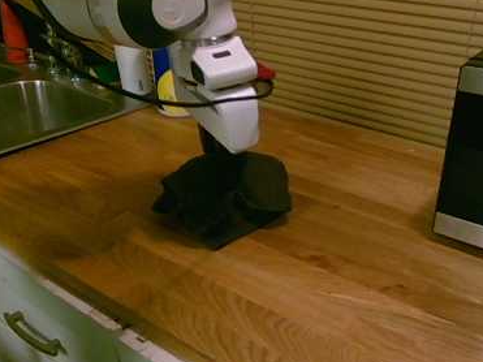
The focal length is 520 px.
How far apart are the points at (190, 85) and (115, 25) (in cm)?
14.3
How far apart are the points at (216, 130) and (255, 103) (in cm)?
6.7
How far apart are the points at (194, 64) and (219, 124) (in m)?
0.075
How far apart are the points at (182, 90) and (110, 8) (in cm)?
21.8
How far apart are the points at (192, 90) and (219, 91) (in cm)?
11.2
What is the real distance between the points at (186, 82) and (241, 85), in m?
0.085
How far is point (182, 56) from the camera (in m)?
0.591
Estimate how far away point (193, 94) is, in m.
0.669
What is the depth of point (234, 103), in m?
0.582
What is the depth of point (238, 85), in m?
0.589
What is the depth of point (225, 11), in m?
0.589
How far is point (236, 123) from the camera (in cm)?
59.0
